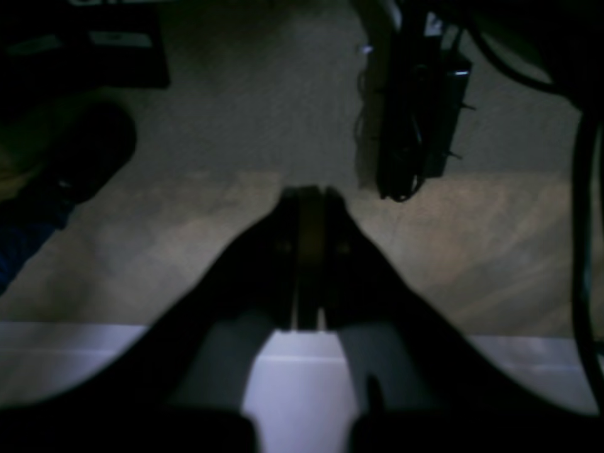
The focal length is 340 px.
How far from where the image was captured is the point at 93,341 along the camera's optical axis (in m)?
1.19

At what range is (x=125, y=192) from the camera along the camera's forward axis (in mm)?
855

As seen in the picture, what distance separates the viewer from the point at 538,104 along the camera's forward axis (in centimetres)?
66.0

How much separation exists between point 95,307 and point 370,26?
3.952ft

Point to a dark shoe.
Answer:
[82, 158]

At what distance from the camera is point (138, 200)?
2.846ft

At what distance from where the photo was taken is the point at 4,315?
125.5cm

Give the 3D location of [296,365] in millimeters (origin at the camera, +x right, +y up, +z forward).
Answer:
(-18, -465, 1139)

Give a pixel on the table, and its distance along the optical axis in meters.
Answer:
(297,403), 1.073 meters

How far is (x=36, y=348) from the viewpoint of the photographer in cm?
116.7

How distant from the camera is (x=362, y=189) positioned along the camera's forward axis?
80.6 cm

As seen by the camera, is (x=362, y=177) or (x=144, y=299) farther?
(x=144, y=299)

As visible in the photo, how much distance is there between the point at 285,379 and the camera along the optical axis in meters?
1.11

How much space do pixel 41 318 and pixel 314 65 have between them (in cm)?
132.2

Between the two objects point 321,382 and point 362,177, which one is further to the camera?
point 321,382

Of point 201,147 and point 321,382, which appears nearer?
point 201,147

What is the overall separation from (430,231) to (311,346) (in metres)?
0.58

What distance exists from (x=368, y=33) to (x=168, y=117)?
1.402 feet

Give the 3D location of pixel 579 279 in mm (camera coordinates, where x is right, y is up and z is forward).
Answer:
(127, -24, 154)
